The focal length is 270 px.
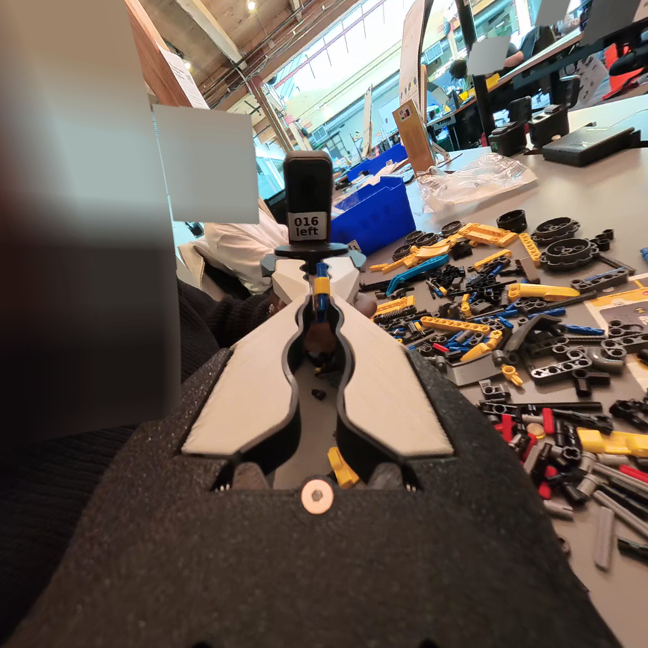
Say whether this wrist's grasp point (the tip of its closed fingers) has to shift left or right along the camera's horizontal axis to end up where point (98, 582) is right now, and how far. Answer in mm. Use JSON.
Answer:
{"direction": "left", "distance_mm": 36}

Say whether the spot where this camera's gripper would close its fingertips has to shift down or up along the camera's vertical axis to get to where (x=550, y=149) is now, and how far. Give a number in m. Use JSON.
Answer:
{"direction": "up", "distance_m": 0.275}

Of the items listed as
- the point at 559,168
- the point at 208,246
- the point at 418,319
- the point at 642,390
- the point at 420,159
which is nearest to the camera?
the point at 642,390

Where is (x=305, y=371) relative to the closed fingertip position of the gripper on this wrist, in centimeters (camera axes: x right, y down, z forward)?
(-2.3, 7.4, 19.1)

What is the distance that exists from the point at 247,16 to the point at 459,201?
6.111 m

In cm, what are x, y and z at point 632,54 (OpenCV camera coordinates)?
(197.1, -171.9, 173.4)

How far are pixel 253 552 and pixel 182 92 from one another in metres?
2.206

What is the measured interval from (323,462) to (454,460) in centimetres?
17.9

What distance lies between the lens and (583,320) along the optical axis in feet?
0.655

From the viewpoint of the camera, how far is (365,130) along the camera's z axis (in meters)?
2.170

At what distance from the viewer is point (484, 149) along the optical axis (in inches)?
36.53

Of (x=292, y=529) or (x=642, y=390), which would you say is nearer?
(x=292, y=529)

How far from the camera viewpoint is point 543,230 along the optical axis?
30.0 cm

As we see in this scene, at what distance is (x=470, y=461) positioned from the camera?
2.44 inches

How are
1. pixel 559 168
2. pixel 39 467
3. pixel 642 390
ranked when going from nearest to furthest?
pixel 642 390 → pixel 39 467 → pixel 559 168

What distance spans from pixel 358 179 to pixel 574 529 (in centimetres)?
262.4

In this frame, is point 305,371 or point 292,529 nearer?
point 292,529

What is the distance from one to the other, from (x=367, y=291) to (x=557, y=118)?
492 mm

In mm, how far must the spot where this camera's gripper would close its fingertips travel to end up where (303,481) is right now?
154

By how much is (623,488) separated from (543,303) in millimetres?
142

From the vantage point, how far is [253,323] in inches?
16.15

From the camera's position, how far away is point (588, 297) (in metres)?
0.210

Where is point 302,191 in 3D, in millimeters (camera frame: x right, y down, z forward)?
(-20, -124, 254)

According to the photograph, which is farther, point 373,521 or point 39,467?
point 39,467

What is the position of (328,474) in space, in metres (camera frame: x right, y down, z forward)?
(0.004, 0.112, 0.203)

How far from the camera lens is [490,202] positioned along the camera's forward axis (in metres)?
0.462

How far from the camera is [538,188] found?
40.9cm
